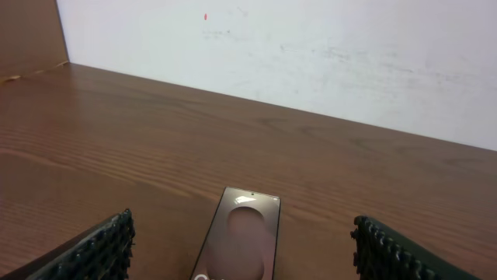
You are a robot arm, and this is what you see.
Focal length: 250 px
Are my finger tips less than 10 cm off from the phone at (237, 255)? No
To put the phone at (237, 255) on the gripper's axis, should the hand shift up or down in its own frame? Down
